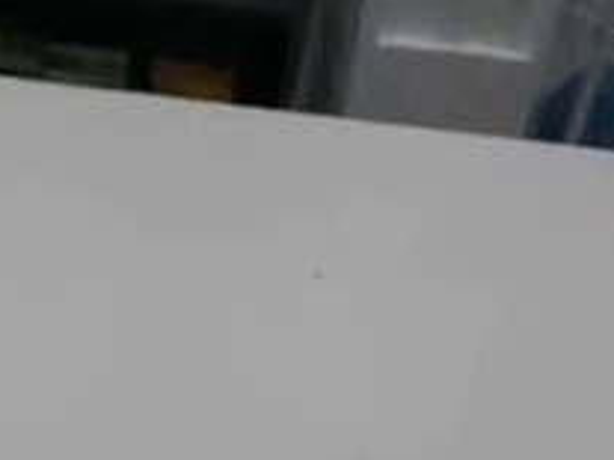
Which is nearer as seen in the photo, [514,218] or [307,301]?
[307,301]

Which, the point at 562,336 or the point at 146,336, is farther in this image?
the point at 562,336

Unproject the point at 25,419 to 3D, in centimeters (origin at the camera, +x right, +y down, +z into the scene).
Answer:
(-7.5, 5.1, 25.7)

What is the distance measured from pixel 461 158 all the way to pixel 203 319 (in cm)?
16.5

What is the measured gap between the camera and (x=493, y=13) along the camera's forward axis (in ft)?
4.791

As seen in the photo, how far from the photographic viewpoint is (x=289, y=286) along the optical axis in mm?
326

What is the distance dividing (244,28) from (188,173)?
1.444 meters

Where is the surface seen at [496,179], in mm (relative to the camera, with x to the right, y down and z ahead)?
(80, -20, 411)

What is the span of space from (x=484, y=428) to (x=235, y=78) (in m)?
1.532

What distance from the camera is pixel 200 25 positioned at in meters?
1.780

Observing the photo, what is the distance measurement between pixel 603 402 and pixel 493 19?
1.235 m

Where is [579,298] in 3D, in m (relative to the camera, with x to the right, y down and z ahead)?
(0.097, 0.025, 0.345)

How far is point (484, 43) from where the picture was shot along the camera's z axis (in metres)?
1.479

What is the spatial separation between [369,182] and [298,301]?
0.088 meters

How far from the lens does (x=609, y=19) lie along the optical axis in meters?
1.589

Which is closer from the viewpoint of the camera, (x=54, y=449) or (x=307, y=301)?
(x=54, y=449)

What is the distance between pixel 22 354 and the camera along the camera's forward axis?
0.278 metres

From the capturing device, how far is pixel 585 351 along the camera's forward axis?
1.049ft

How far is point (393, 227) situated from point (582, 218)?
85mm

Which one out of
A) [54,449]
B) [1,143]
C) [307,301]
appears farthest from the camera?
[1,143]

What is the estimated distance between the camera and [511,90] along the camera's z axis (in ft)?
4.941

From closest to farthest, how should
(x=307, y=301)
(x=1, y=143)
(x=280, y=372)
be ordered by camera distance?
(x=280, y=372)
(x=307, y=301)
(x=1, y=143)

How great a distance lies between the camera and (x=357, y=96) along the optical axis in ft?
4.874
